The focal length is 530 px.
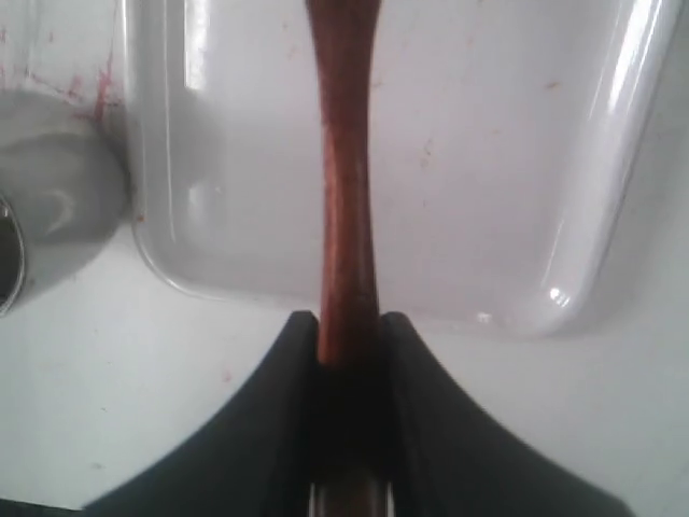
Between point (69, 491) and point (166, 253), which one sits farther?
point (69, 491)

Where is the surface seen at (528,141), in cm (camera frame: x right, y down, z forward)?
(7.4, -3.8, 21.5)

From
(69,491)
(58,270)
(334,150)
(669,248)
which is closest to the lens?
(334,150)

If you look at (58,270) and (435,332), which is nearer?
(58,270)

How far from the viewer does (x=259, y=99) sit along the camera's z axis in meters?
0.22

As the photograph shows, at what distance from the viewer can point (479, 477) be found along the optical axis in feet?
0.21

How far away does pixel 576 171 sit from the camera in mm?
216

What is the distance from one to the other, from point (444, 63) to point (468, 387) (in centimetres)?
14.8

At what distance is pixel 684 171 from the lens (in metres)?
0.21

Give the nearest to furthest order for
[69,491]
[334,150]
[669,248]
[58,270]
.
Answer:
[334,150] < [58,270] < [669,248] < [69,491]

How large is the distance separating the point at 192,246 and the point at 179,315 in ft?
0.12

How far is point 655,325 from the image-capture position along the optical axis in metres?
0.23

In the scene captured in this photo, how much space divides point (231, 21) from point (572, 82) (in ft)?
0.44

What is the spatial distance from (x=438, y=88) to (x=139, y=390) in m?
0.21

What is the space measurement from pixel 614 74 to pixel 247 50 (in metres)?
0.14

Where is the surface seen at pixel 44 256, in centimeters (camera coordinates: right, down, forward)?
(-10.0, 0.7, 17.9)

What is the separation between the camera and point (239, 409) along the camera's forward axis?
80 millimetres

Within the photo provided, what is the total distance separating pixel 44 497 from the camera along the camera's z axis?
0.995ft

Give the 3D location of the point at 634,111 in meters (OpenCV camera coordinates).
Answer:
(0.113, -0.048, 0.207)

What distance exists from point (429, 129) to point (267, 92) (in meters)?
0.07

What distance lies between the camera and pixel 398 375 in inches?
3.53

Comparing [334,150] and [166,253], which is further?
[166,253]

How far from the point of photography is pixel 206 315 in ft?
0.84
